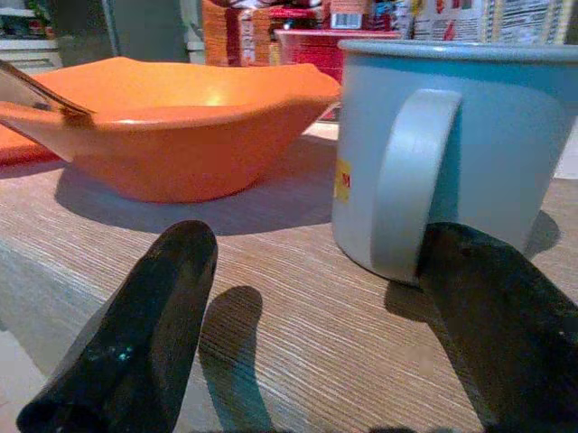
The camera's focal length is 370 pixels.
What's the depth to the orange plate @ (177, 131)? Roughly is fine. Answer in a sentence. Measured from the camera, the orange plate @ (177, 131) is 12 cm away.
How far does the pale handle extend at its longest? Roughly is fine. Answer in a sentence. The true length of the pale handle, not its pixel size, is 6 cm.
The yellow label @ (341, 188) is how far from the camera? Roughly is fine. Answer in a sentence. Relative to the camera, the yellow label @ (341, 188) sits at a depth of 13 cm.
